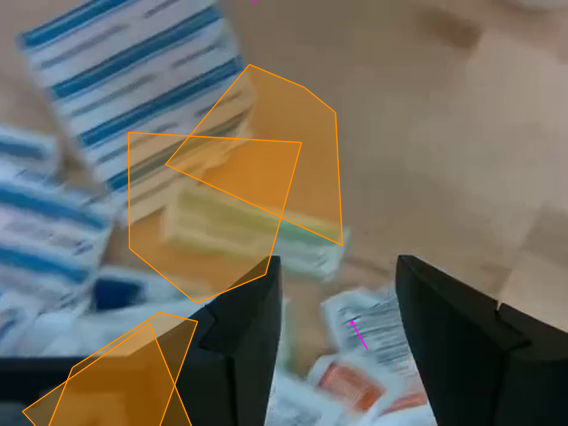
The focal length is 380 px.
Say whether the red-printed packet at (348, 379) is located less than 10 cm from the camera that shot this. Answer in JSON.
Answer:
{"result": false}
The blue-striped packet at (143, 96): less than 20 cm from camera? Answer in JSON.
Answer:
{"result": true}
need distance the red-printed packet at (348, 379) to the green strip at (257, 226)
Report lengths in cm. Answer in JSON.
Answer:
{"result_cm": 6.7}
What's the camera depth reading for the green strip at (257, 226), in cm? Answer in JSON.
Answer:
{"result_cm": 13.5}
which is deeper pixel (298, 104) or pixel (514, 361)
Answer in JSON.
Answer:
{"result": "pixel (298, 104)"}
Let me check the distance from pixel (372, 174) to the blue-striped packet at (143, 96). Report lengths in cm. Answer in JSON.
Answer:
{"result_cm": 7.9}
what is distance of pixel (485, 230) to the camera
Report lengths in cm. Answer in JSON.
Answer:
{"result_cm": 13.2}
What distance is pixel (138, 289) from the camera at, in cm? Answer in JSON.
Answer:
{"result_cm": 13.5}
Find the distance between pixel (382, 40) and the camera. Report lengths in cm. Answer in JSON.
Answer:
{"result_cm": 12.3}
